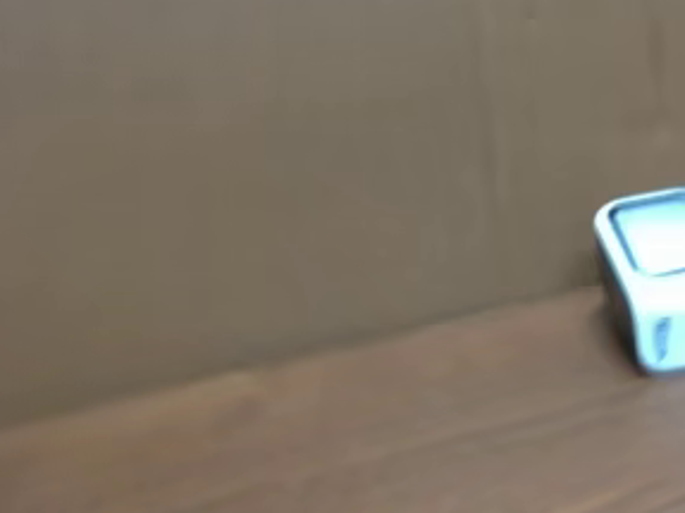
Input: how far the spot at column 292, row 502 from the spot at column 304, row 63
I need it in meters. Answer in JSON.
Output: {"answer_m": 0.321}
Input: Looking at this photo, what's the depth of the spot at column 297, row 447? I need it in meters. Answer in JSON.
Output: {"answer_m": 0.538}
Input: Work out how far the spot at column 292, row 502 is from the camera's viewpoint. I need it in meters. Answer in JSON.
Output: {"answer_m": 0.483}
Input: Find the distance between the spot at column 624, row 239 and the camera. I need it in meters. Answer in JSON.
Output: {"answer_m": 0.550}
